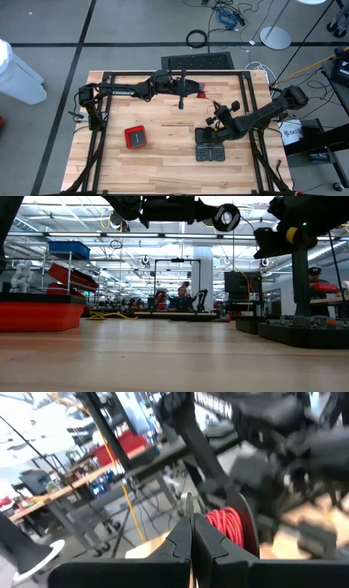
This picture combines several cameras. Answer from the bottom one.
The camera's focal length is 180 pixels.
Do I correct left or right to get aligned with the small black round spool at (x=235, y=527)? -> right
